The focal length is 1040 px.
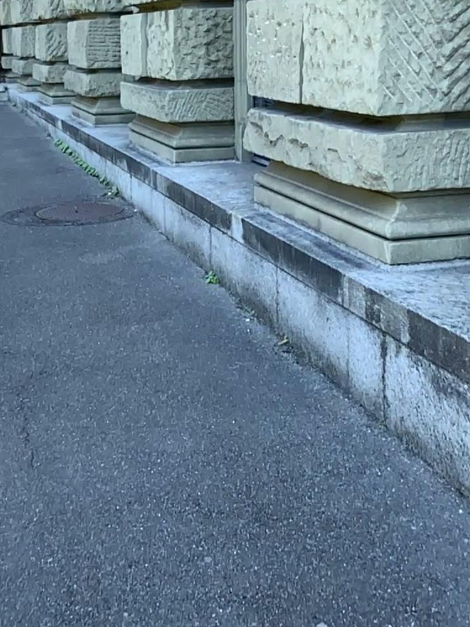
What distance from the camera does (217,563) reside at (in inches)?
108

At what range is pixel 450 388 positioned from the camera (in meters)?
3.09

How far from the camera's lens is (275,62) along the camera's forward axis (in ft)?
14.5

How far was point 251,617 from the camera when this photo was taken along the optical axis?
2.50 metres

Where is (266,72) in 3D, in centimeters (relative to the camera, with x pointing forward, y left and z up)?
(453, -14, 106)

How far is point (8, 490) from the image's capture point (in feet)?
10.4

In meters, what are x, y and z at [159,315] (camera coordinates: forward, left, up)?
(4.78, 0.35, -0.01)

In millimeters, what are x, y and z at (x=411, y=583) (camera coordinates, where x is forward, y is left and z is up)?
(2643, -432, -661)

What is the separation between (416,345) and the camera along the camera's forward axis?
3276 mm

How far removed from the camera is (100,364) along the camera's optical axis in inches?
166

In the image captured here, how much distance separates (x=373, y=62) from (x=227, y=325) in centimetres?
147

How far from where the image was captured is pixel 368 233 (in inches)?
159

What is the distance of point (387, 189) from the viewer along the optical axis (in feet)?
12.3
